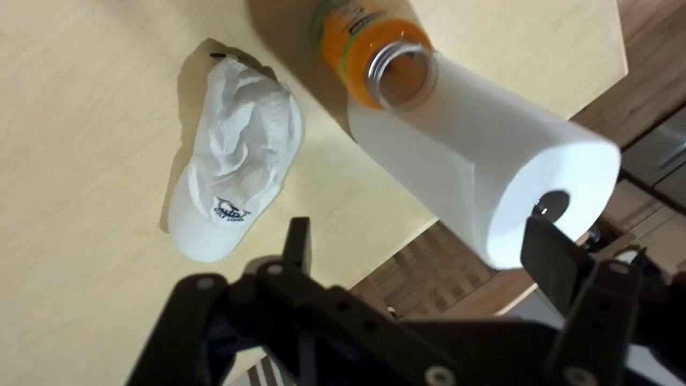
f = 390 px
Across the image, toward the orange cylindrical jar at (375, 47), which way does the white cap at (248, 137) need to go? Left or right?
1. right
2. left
1. right
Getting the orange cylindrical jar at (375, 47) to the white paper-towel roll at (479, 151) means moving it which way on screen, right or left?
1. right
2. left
1. right
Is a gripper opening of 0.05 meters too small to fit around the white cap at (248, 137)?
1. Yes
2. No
1. Yes
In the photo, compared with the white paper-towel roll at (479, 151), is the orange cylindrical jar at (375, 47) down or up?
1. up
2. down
1. up
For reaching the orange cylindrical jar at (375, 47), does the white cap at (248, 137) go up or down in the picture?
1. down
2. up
2. up
